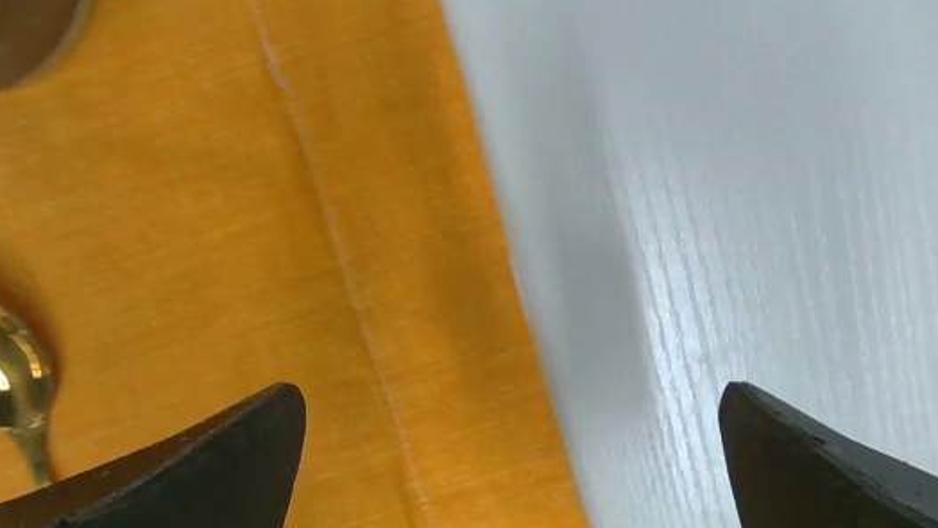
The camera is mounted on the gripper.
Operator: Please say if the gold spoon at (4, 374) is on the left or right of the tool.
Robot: left
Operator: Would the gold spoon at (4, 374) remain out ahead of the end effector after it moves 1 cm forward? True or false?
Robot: true
